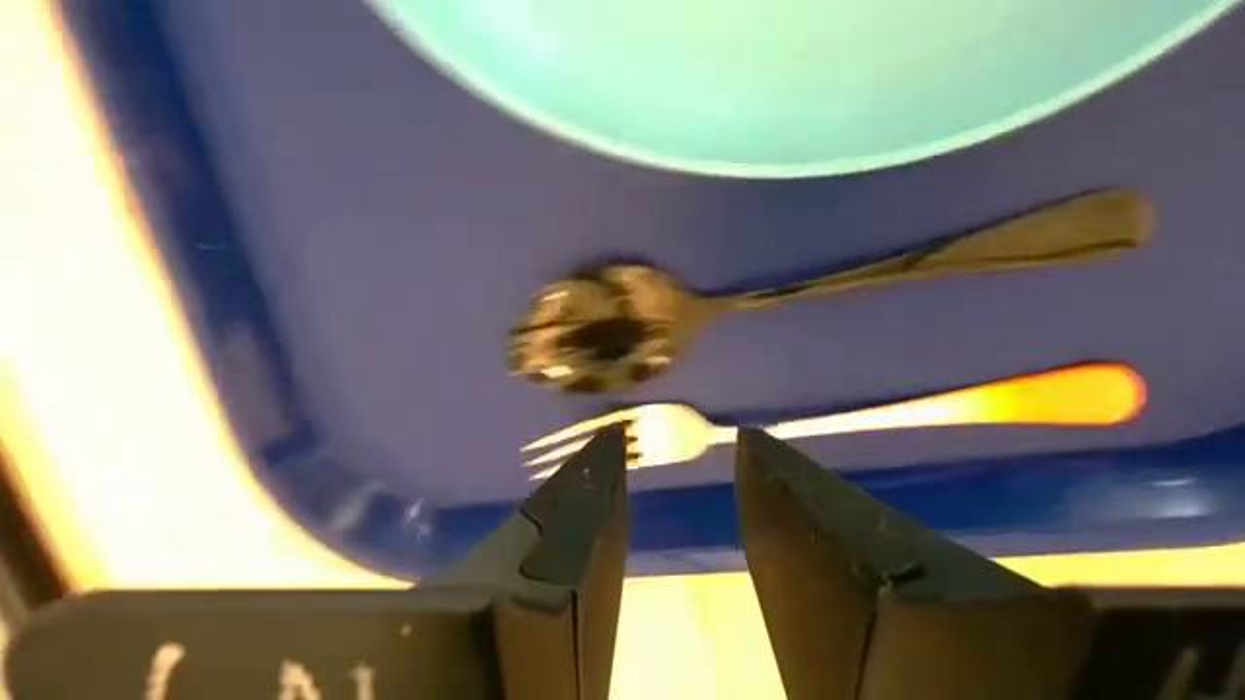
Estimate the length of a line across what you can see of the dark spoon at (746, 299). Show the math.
Real size ≈ 17.5 cm
Opposite edges: (507, 351), (1152, 213)
Size in pixels = √((1152 - 507)² + (351 - 213)²) = 660 px
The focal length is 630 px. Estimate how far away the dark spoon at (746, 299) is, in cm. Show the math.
Depth = focal length × real size / size in pixels = 630 × 17.5 / 660 = 16.7 cm
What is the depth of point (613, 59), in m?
0.159
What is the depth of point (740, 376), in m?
0.188
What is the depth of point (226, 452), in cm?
23.4
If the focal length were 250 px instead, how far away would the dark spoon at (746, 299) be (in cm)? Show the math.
Depth = focal length × real size / size in pixels = 250 × 17.5 / 660 = 6.6 cm
